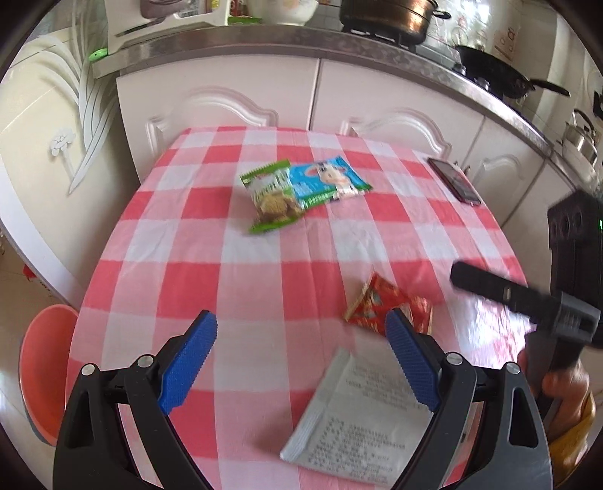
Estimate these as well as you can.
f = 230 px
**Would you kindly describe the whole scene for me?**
A table with a pink, red and white checked cloth stands in a kitchen, with several colourful packets, a printed grey-white pouch and a dark phone on it. Behind it are white cabinets under a curved counter holding pots and pans. Black gripper fingers with blue pads reach in from the bottom, and another black device is held by a hand at the right.

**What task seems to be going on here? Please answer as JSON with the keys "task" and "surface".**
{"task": "handling or sorting packets with grippers", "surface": "table with a checked cloth"}

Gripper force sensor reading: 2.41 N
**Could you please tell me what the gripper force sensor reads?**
2.41 N

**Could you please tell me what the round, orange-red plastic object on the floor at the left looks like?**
A plastic tub or bucket

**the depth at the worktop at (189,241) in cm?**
About 21.4 cm.

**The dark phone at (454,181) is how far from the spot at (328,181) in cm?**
About 27.7 cm.

